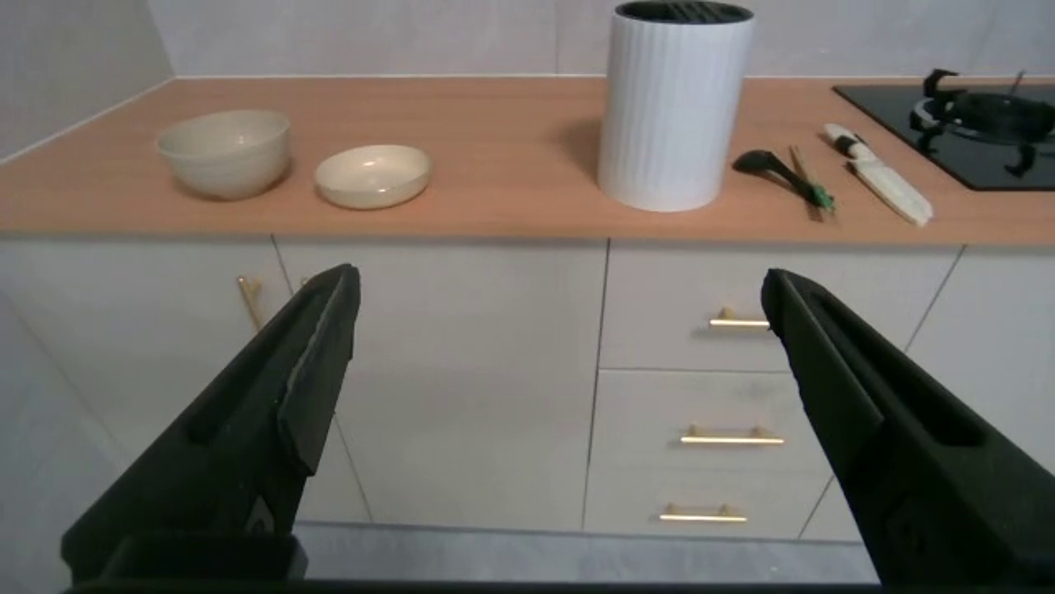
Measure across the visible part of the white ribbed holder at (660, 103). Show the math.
Real span ≈ 11.7 cm
Edges: (607, 99), (735, 111)
Apparent span = √((735 - 607)² + (111 - 99)²) = 129 px
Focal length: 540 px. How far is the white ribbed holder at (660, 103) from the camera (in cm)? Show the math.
Distance = focal length × real span / apparent span = 540 × 11.7 / 129 = 49.0 cm
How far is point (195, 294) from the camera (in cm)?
60.7
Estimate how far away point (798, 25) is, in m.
0.88
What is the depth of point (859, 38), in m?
0.89
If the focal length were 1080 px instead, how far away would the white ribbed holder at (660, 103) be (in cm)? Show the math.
Distance = focal length × real span / apparent span = 1080 × 11.7 / 129 = 98.0 cm
